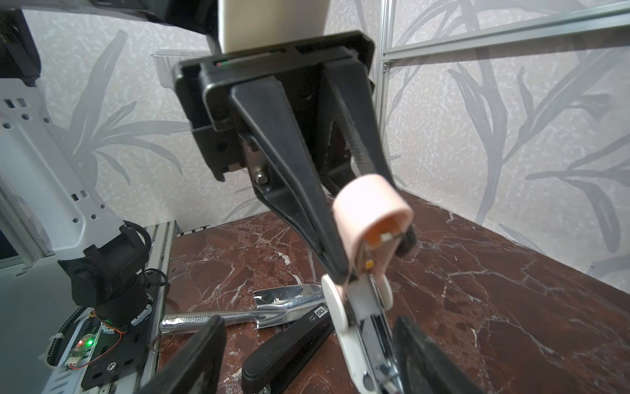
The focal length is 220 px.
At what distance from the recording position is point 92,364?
30.8cm

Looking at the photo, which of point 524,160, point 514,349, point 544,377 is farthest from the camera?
point 524,160

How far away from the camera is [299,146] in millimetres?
83

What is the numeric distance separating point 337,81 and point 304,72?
0.015 metres

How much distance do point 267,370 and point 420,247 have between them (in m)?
0.395

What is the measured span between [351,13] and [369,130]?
0.775 m

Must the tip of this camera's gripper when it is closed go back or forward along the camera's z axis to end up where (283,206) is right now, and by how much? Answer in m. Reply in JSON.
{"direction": "forward", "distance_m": 0.020}

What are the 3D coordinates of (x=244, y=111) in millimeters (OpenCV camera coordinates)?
(-24, -31, 84)

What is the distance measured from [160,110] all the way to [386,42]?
0.698 m

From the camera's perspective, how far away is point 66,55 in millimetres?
463

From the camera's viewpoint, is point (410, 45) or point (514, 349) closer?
point (514, 349)

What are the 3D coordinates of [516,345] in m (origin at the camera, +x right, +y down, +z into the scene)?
(0.291, 0.191, 0.307)

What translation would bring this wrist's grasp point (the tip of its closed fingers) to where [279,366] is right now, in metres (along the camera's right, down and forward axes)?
(-0.031, 0.134, 0.166)

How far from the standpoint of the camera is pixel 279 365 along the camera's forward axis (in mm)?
261

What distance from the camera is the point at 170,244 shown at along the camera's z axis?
1.843ft

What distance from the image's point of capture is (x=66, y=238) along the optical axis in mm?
273

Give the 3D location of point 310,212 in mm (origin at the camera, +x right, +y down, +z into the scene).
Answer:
(1, 5, 79)

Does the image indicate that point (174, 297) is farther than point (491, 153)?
No

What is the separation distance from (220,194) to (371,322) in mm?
677

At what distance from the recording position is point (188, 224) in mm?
685

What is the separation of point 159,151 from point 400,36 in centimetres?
77.1

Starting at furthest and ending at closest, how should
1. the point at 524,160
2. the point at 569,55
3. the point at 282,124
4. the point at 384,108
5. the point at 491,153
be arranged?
the point at 384,108, the point at 491,153, the point at 524,160, the point at 569,55, the point at 282,124

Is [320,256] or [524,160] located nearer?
[320,256]

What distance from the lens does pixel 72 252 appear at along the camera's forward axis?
0.907 ft

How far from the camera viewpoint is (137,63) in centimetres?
51.1

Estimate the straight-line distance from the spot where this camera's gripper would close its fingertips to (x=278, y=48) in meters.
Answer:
0.117

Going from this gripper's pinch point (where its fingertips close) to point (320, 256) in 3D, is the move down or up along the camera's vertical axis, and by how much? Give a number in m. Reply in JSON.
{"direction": "up", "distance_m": 0.028}
